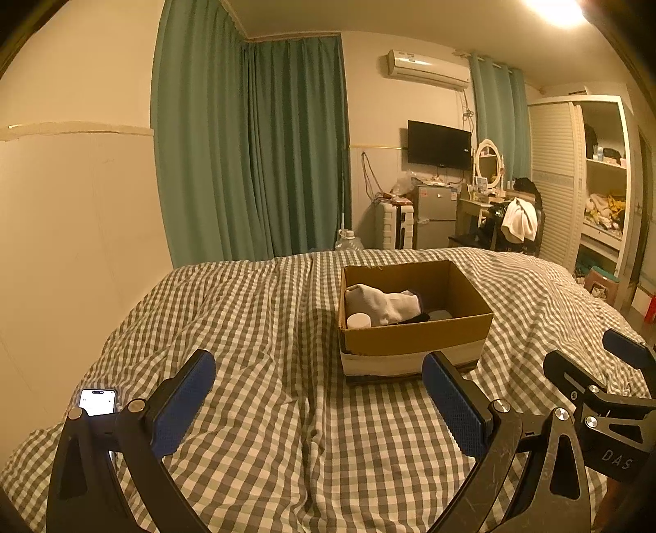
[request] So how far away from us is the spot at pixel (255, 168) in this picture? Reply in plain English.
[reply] Close to 214 cm.
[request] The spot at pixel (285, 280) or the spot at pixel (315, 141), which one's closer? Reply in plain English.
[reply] The spot at pixel (285, 280) is closer to the camera.
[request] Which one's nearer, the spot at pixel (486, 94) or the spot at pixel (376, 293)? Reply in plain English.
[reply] The spot at pixel (376, 293), by the look of it.
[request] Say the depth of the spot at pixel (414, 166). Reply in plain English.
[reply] Looks like 219 cm.
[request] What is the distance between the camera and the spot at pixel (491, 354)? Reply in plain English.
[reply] It's roughly 33 cm from the lens.
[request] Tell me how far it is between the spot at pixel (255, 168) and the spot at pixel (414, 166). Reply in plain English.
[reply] Around 154 cm, point to point.
